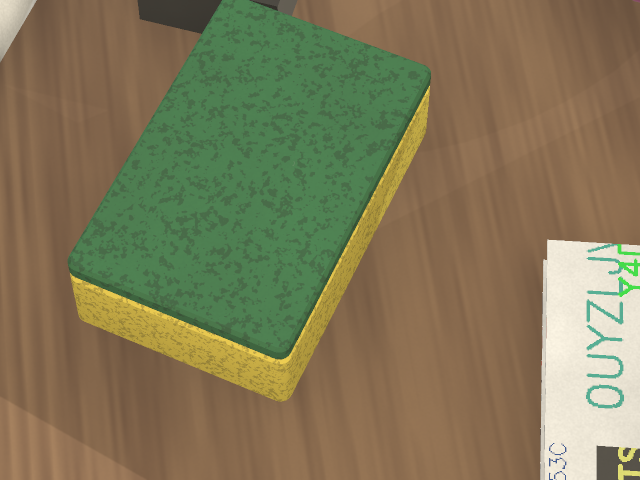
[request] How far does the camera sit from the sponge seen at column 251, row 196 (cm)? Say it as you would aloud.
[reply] Fifty-six centimetres.
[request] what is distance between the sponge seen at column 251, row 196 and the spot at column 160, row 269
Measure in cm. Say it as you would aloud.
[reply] Three centimetres.
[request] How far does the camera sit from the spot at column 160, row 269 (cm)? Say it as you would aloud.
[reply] Fifty-five centimetres.
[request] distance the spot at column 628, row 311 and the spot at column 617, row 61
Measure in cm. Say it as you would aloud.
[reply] Ten centimetres.
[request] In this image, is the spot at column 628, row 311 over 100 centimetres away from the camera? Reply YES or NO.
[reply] NO.
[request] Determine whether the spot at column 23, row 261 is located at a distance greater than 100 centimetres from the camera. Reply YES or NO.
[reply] NO.
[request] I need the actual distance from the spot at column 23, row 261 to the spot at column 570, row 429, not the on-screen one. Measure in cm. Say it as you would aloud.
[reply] Seventeen centimetres.
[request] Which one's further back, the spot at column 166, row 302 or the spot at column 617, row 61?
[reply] The spot at column 617, row 61.
